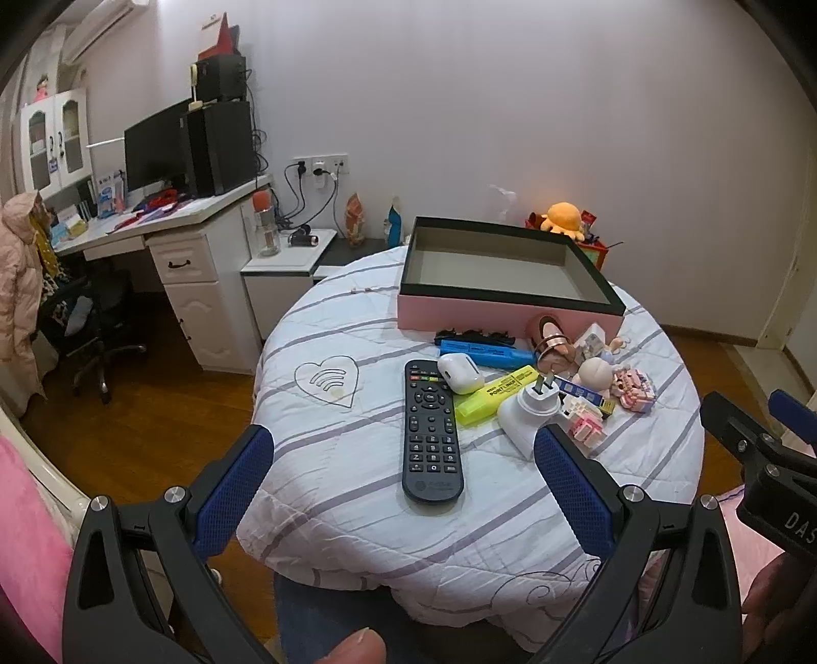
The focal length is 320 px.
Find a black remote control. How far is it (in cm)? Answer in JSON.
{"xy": [432, 467], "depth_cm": 21.5}
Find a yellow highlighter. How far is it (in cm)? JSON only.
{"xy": [483, 404], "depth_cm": 26.4}
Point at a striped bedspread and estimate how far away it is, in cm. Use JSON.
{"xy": [330, 517], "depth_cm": 20.1}
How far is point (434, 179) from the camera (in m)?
1.174
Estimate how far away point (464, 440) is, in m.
0.250
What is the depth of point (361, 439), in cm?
24.8
